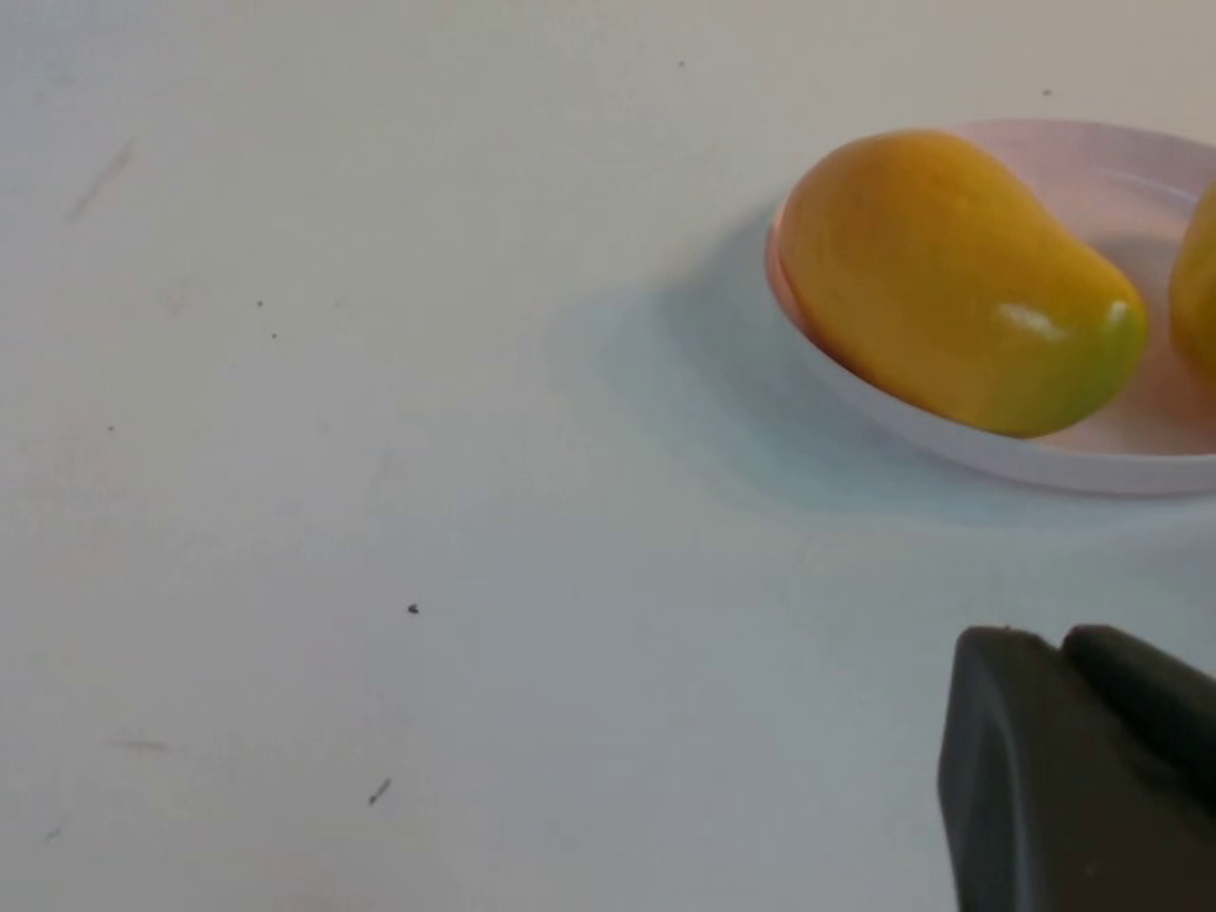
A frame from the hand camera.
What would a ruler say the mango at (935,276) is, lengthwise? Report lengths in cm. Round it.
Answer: That's around 10cm.
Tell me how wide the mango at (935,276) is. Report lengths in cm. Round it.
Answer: 6cm wide.
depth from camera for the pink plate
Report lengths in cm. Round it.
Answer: It's 40cm away.
